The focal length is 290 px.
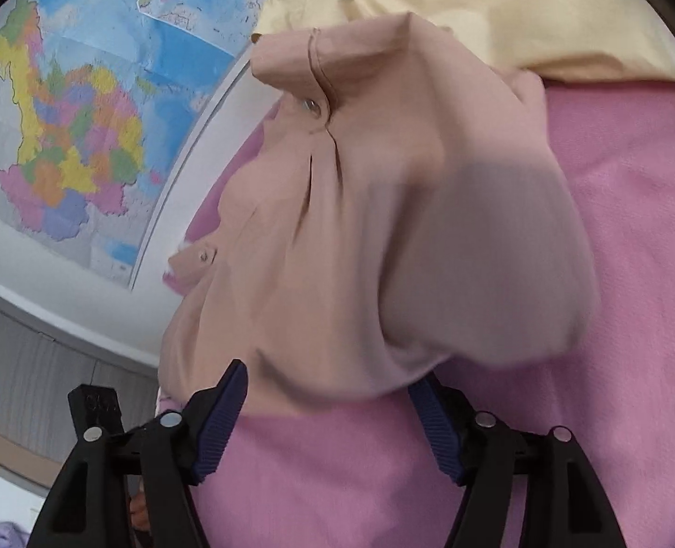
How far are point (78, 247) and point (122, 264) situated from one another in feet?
0.521

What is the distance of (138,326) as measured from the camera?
1001 mm

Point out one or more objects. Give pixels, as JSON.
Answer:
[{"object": "coloured wall map", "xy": [76, 139]}, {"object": "garment", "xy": [370, 247]}, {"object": "pale yellow cloth", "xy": [488, 22]}]

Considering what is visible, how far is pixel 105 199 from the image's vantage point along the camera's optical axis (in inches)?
18.30

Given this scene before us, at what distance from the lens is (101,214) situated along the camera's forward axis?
49.5 cm

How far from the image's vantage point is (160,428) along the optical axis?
6.5 centimetres

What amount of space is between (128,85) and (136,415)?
4.968ft

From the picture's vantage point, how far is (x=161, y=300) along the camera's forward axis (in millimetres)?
829

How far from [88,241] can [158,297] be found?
0.311 meters

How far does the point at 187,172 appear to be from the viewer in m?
0.461

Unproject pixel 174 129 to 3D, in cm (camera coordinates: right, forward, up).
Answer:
(-26.7, 38.1, 24.6)

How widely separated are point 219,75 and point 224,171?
0.179 metres

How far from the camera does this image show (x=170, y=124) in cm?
37.1

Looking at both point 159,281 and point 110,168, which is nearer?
point 110,168

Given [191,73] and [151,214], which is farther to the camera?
[151,214]

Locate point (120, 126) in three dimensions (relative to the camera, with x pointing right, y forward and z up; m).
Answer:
(-0.366, 0.341, 0.262)

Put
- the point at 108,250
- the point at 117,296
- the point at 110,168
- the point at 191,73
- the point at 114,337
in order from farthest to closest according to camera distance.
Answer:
1. the point at 114,337
2. the point at 117,296
3. the point at 108,250
4. the point at 110,168
5. the point at 191,73

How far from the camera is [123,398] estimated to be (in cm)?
110.5
